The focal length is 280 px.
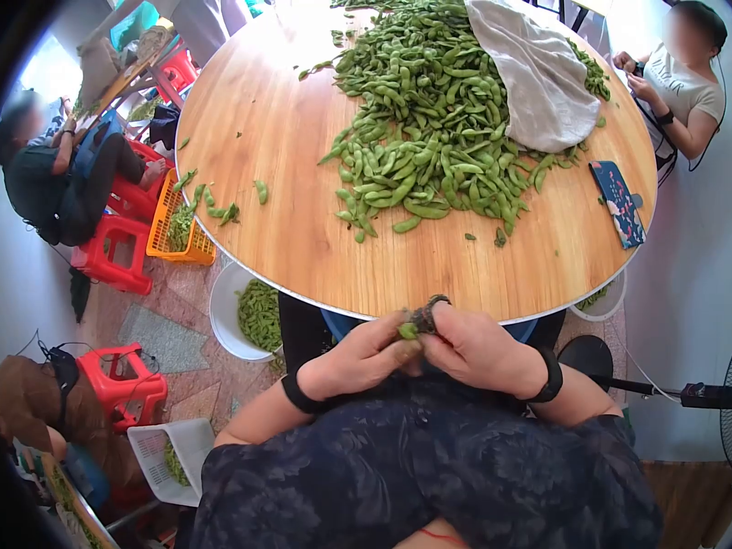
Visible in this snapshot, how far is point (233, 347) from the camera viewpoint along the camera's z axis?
29.32 inches

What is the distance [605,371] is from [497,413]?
4.037ft

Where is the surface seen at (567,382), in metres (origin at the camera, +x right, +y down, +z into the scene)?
(0.222, 0.123, 0.236)

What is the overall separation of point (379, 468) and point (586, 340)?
1263 millimetres

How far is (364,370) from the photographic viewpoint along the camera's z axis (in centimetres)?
25.7

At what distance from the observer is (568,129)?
329mm

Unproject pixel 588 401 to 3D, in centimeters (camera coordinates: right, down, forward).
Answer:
(25.6, 15.1, 22.5)

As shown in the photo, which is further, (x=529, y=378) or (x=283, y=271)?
(x=283, y=271)

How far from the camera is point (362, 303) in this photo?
34.1cm

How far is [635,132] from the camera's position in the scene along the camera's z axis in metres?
0.353

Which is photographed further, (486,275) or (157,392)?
(157,392)

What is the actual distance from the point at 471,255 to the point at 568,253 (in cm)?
15.5

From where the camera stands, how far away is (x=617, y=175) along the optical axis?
1.067 ft

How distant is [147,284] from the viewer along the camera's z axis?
1217mm

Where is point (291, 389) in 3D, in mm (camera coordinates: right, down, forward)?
(-85, 125, 284)

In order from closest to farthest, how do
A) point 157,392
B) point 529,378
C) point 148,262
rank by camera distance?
point 529,378, point 157,392, point 148,262

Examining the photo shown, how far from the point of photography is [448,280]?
1.100ft

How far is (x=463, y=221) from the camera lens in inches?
13.68

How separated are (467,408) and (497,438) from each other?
4.9 centimetres

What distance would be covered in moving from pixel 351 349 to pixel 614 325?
138.2 cm

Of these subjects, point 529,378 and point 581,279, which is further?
point 581,279

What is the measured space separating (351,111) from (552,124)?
0.330 metres

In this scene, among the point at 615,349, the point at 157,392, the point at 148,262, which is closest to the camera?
the point at 615,349
